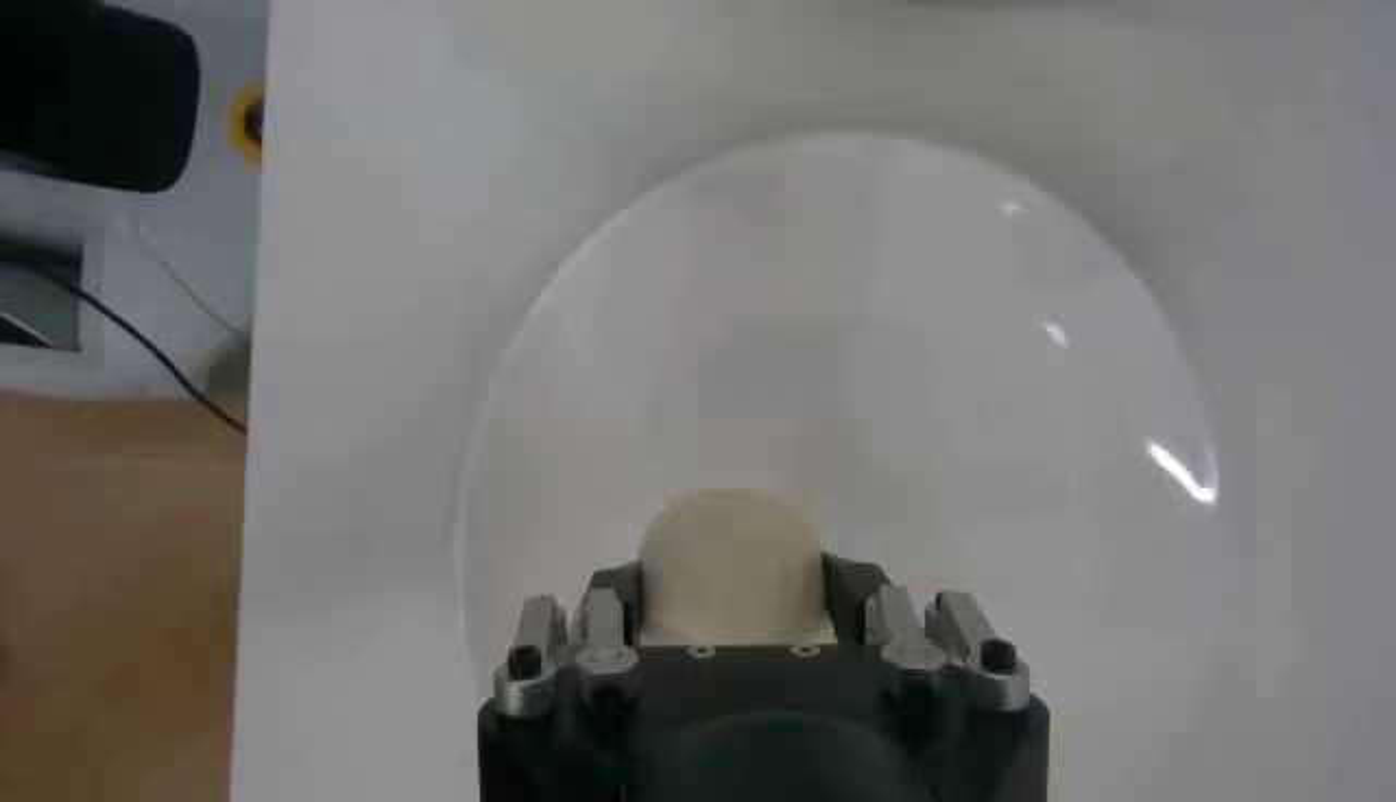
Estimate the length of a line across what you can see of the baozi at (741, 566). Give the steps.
True size: about 5.6 cm
Edge pixels: (643, 569), (821, 565)
Size in the image = sqrt((821 - 643)^2 + (569 - 565)^2) = 178 px
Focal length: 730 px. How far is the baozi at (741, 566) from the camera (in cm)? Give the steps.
Depth = focal length * true size / size in the image = 730 * 5.6 / 178 = 23.0 cm
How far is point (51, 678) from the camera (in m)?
0.977
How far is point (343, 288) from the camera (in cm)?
27.4
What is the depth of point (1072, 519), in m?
0.320
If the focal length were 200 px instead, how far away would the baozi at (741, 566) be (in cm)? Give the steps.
Depth = focal length * true size / size in the image = 200 * 5.6 / 178 = 6.3 cm
